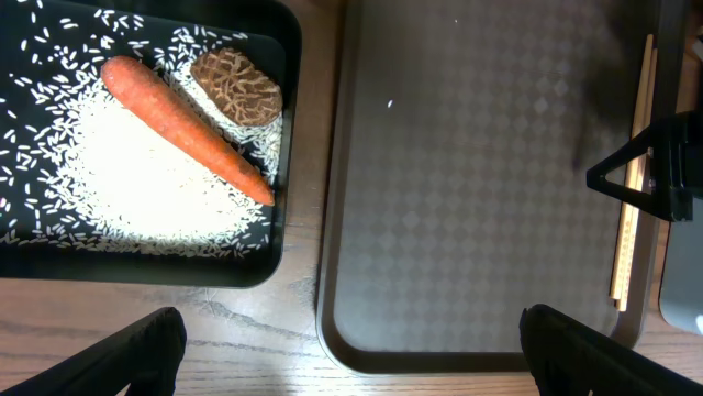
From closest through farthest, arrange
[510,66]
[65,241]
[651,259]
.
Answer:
[65,241] < [510,66] < [651,259]

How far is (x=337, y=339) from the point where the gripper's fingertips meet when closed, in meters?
0.21

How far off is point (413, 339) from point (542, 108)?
22.5cm

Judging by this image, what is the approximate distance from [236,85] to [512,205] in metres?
0.24

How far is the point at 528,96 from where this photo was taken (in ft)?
0.99

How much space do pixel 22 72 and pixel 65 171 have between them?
6.9cm

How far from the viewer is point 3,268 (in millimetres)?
230

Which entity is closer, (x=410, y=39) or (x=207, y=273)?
(x=207, y=273)

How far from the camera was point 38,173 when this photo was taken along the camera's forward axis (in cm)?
23.8

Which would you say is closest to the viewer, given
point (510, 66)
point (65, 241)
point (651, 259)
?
point (65, 241)

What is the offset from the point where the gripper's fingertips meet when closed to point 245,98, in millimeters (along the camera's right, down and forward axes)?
(-72, -101, 145)

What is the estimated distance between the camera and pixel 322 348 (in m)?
0.28

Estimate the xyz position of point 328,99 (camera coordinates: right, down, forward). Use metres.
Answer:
(-0.019, -0.075, 0.272)

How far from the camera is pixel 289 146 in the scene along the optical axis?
10.29 inches

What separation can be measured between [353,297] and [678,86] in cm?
34.9

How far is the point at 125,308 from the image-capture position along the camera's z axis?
10.16 inches

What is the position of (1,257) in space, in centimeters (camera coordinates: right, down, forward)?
(-23.3, 3.9, 23.3)

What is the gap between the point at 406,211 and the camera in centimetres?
28.9

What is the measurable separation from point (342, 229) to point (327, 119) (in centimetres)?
8.5

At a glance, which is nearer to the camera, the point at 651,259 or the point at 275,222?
the point at 275,222

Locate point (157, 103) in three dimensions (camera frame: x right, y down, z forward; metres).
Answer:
(-0.125, -0.060, 0.225)

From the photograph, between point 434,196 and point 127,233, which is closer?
point 127,233

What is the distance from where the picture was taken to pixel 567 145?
12.27 inches

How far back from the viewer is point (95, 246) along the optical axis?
24.8 cm

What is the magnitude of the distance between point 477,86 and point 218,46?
203 mm

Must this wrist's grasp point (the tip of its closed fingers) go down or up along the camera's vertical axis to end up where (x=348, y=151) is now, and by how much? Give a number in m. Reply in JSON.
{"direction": "up", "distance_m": 0.070}

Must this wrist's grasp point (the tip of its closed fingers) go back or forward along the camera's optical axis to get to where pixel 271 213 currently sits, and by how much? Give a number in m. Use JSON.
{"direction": "forward", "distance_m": 0.174}
